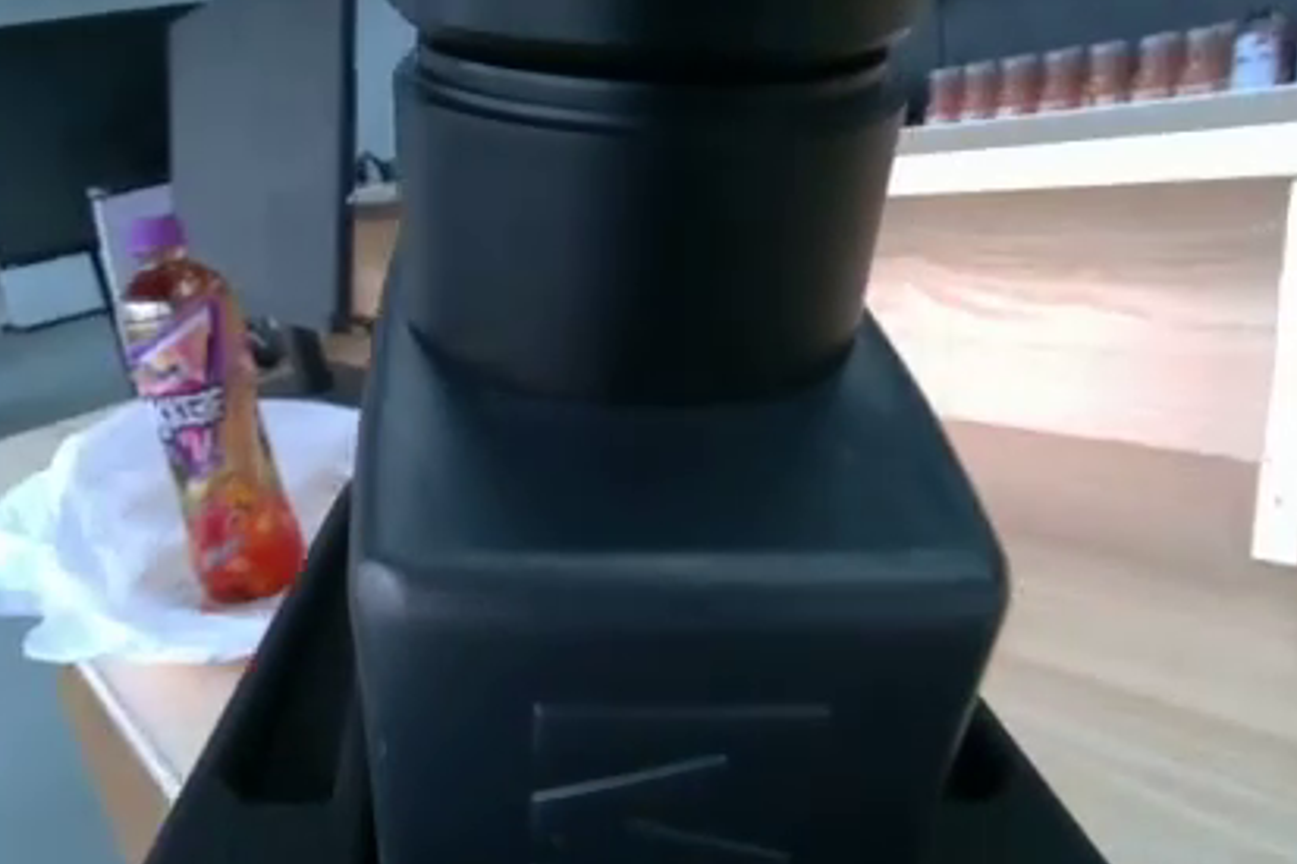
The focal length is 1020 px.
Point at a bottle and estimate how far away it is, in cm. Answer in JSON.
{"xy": [189, 362], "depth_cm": 57.3}
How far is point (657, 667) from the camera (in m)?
0.059
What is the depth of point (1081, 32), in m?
1.962
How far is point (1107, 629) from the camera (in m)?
0.409
